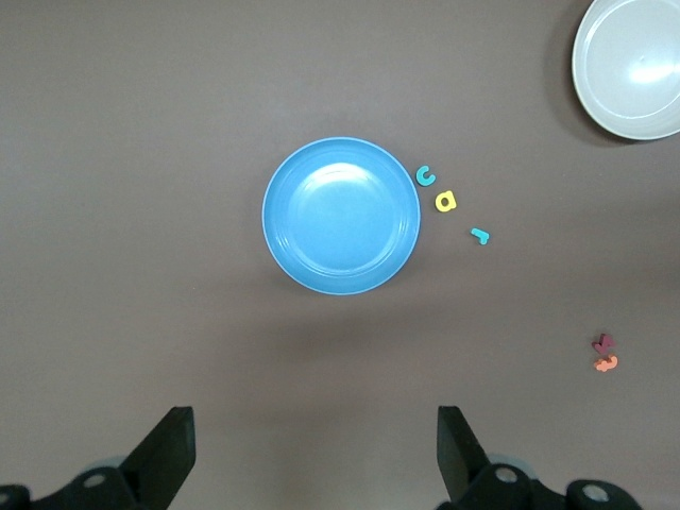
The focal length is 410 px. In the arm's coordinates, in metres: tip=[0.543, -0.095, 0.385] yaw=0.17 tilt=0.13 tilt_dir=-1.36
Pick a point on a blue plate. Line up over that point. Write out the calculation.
Blue plate: pixel (341, 207)
Going straight down, the gripper lands at: (333, 244)
Offset right in the image ≈ 0.011 m
Offset up in the image ≈ 0.049 m
Image right, in the arm's axes = (cos(yaw), sin(yaw)) = (cos(0.17), sin(0.17)) = (0.986, 0.169)
Image up, in the arm's axes = (-sin(yaw), cos(yaw)) = (-0.169, 0.986)
Move = offset right * image right + offset up * image up = 0.011 * (0.986, 0.169) + 0.049 * (-0.169, 0.986) = (0.003, 0.050) m
New position = tip + move = (0.543, -0.095) + (0.003, 0.050) = (0.546, -0.045) m
Distance to move = sqrt(0.003^2 + 0.050^2) = 0.050 m
Lined up before moving (within 0.02 m)? 0.050 >= 0.02, so no
